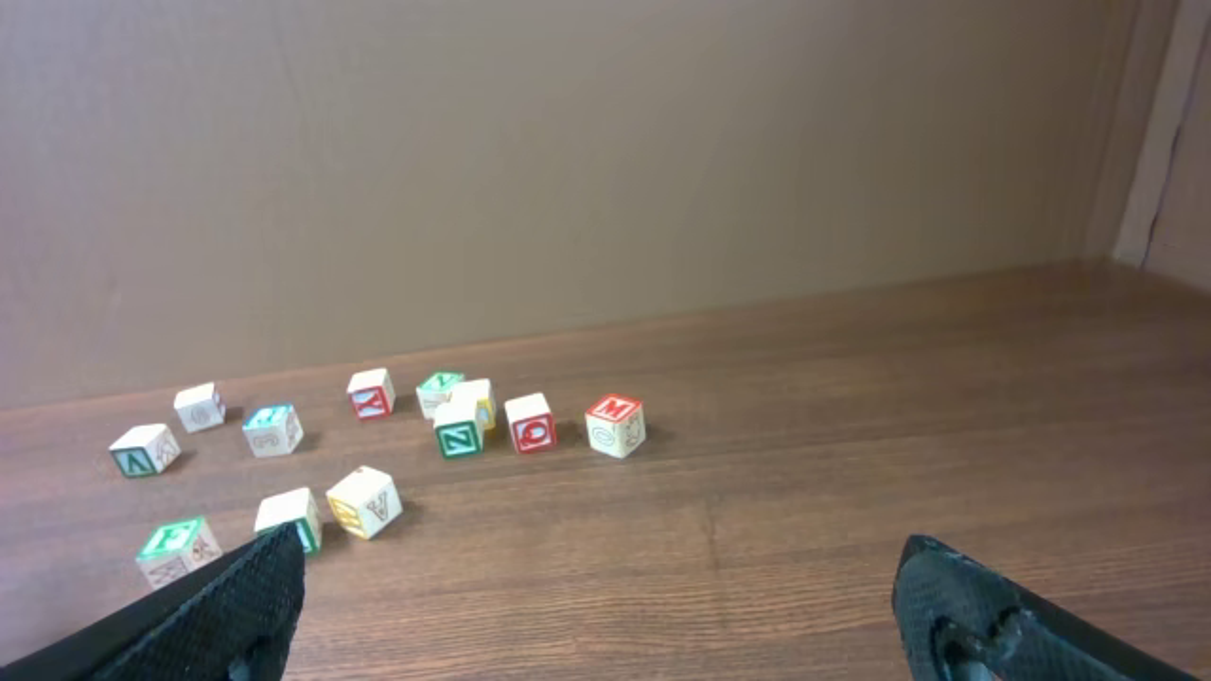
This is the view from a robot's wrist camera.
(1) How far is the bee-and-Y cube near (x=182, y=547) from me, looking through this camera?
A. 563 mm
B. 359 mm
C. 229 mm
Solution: B
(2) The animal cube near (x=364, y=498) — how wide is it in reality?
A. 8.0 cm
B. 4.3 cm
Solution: B
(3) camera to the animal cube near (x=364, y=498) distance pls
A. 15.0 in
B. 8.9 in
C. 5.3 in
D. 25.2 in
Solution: A
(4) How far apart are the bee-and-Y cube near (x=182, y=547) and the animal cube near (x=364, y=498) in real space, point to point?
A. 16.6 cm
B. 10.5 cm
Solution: B
